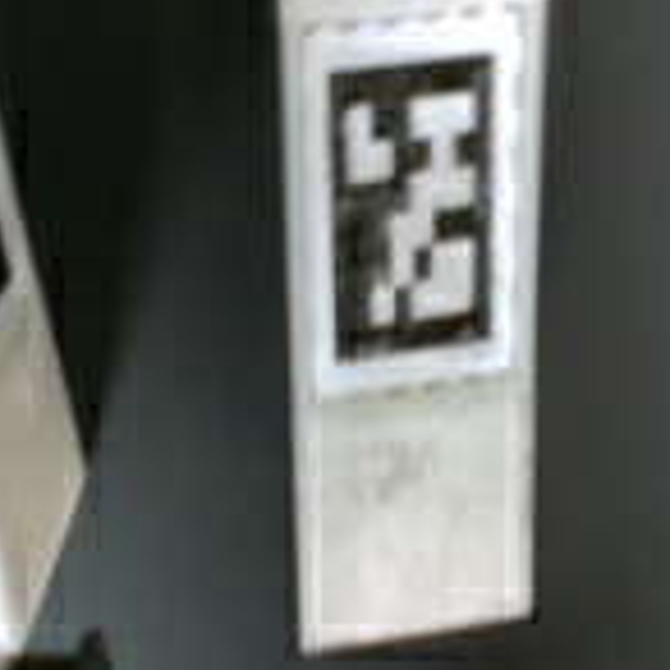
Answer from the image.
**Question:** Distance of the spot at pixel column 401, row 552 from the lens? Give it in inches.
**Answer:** 3.6 inches

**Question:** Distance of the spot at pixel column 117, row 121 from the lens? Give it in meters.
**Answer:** 0.110 meters

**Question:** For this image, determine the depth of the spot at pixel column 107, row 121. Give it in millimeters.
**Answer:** 110 millimeters

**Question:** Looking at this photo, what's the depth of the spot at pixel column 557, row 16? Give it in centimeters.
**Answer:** 11.2 centimeters

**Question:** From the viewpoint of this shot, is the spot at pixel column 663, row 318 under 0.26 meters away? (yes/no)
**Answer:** yes

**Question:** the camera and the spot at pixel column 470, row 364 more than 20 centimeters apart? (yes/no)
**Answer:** no

